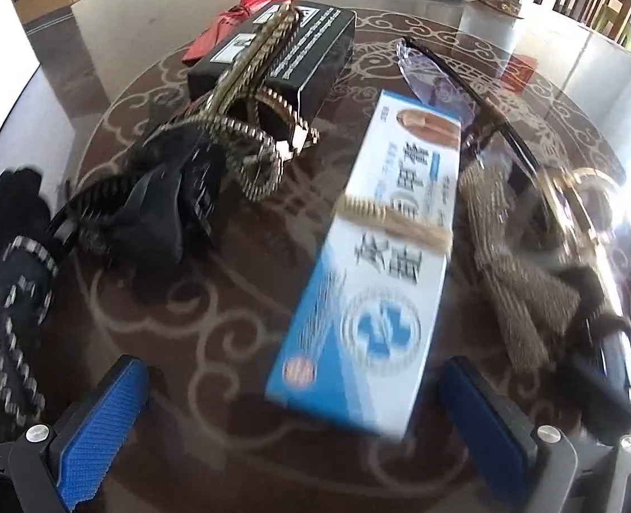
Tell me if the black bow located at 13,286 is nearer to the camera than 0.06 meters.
No.

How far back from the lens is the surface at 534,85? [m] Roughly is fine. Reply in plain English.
The surface at 534,85 sits 0.22 meters from the camera.

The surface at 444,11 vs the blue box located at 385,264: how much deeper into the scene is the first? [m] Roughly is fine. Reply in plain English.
The offset in depth of the surface at 444,11 relative to the blue box located at 385,264 is 0.16 meters.

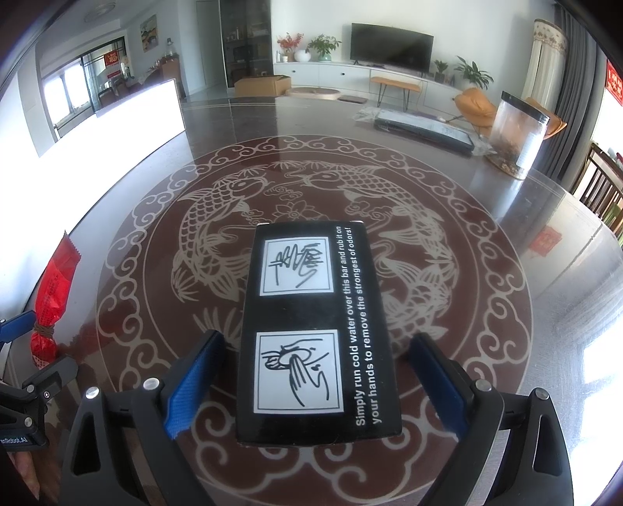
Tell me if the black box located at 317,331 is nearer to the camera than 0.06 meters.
No.

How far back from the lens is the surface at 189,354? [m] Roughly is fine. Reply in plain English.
The surface at 189,354 sits 0.09 meters from the camera.

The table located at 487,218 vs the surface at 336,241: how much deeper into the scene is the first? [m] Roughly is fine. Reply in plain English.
The offset in depth of the table located at 487,218 relative to the surface at 336,241 is 0.07 meters.

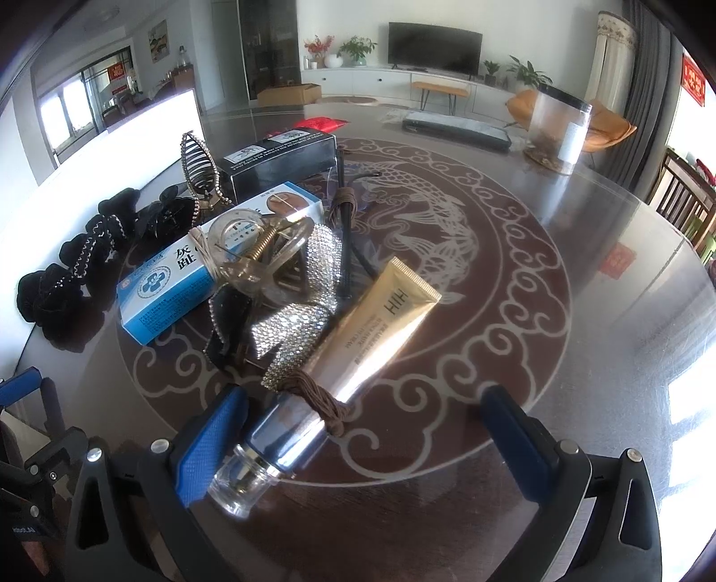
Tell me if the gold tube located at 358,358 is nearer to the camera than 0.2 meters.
Yes.

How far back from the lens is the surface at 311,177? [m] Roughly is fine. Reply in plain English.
The surface at 311,177 sits 0.23 meters from the camera.

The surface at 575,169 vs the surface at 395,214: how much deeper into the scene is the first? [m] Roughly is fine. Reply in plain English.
The offset in depth of the surface at 575,169 relative to the surface at 395,214 is 0.11 meters.

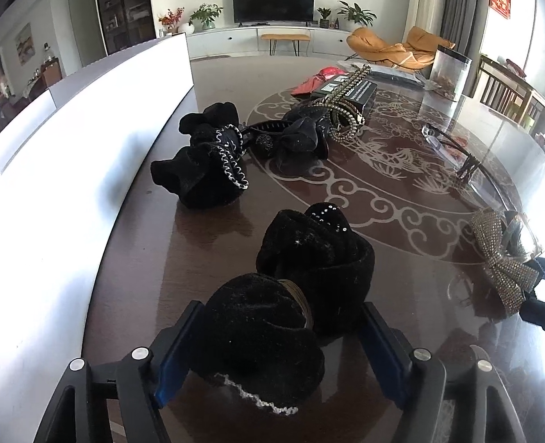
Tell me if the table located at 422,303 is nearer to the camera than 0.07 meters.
No.

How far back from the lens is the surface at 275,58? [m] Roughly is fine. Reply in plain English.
The surface at 275,58 sits 0.45 meters from the camera.

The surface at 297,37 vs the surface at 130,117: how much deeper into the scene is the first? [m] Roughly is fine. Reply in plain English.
The offset in depth of the surface at 297,37 relative to the surface at 130,117 is 1.72 meters.

